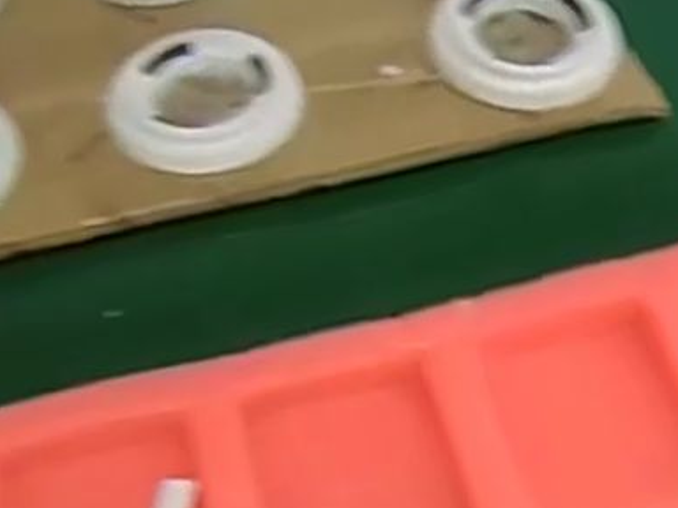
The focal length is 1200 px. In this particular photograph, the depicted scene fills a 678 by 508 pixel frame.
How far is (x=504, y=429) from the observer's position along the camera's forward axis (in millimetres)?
331

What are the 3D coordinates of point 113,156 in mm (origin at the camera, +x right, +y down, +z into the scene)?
(-81, -35, 431)

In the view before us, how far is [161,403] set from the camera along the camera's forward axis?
34.8cm

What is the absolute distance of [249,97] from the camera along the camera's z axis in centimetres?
44.4

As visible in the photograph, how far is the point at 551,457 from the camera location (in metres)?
0.325

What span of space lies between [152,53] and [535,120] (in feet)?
0.489

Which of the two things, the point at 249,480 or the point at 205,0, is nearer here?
the point at 249,480

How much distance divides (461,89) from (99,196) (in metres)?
0.139

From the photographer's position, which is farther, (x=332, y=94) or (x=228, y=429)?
(x=332, y=94)

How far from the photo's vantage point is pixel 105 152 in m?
0.433

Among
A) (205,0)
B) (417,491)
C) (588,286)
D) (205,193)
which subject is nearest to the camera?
(417,491)

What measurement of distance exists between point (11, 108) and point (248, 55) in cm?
9.1

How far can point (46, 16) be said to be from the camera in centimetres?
49.1

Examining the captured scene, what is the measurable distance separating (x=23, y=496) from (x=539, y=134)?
0.736 ft

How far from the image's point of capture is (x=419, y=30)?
1.562 ft

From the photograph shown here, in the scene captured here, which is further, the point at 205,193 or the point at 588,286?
the point at 205,193

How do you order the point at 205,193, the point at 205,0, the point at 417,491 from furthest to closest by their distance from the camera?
the point at 205,0 → the point at 205,193 → the point at 417,491

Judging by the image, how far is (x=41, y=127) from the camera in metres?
0.442

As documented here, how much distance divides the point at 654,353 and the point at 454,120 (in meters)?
0.136

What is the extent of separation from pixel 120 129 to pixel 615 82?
186mm

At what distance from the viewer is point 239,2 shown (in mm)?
490

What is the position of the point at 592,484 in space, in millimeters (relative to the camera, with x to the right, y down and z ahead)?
(68, 61, 321)

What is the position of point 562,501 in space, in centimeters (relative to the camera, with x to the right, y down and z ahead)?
(5.9, 6.5, 31.7)
